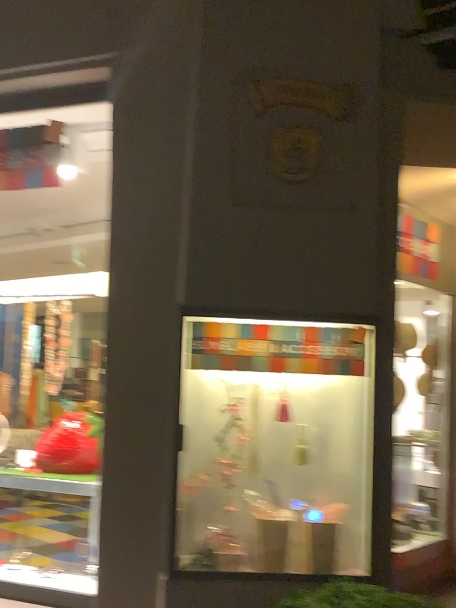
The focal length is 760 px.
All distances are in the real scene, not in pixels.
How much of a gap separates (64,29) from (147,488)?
1948mm

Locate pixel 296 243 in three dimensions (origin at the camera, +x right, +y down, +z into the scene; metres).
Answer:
(0.25, -0.23, 2.86)

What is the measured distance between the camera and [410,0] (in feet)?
10.1

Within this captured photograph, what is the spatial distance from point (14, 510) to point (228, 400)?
171 centimetres

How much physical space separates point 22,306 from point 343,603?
2.45 m

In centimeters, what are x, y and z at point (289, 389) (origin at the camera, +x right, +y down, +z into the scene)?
(23, 32, 290)

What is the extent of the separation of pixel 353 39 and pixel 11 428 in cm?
269

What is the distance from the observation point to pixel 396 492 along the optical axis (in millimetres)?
3156

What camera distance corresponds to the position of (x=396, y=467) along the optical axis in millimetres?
3159

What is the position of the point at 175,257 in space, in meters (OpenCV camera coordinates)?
(-0.20, -0.18, 2.94)

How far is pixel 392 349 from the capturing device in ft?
9.94

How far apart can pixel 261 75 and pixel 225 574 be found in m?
1.86

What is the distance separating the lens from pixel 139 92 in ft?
10.1

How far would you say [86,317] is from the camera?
3927 millimetres

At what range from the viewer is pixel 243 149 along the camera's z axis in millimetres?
2886

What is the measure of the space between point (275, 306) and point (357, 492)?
2.55 feet

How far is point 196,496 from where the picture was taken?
9.29 feet

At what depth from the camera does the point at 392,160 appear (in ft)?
9.98
